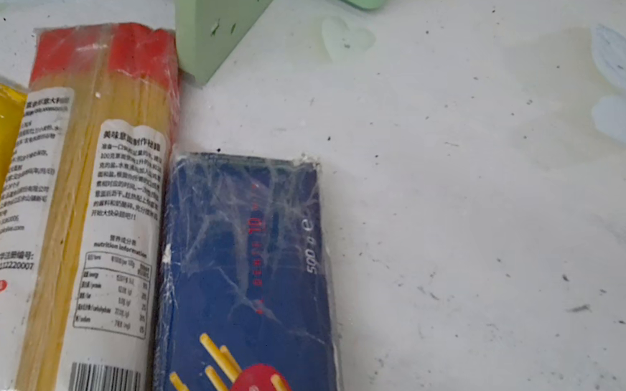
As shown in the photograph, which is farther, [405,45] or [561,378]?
[405,45]

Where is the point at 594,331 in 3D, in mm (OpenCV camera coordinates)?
(122, 60, 258)

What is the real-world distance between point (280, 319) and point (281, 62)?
16.8cm

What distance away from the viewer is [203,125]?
264mm

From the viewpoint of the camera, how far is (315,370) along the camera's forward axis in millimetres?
173

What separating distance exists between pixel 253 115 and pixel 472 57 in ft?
0.458

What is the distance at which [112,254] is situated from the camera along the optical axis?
0.586 ft

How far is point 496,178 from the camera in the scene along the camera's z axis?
11.42 inches

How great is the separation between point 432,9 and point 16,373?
31.2cm

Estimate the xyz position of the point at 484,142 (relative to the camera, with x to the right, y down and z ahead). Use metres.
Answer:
(0.087, -0.025, 0.301)

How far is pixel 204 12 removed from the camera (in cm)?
23.8

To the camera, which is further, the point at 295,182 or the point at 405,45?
the point at 405,45

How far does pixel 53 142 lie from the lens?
19.9 centimetres

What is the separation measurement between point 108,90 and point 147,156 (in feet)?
0.131

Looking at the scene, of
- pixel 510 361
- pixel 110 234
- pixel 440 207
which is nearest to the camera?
pixel 110 234

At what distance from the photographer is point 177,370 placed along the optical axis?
6.43 inches

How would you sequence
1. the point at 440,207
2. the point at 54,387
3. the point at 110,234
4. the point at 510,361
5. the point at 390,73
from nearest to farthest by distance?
the point at 54,387 < the point at 110,234 < the point at 510,361 < the point at 440,207 < the point at 390,73

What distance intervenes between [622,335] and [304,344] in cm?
16.3

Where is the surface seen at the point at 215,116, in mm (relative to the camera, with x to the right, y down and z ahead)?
(-56, -40, 269)

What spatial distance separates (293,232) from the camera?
0.199m

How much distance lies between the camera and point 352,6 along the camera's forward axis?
33.4cm

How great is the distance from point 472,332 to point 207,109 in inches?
6.62

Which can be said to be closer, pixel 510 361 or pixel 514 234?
pixel 510 361
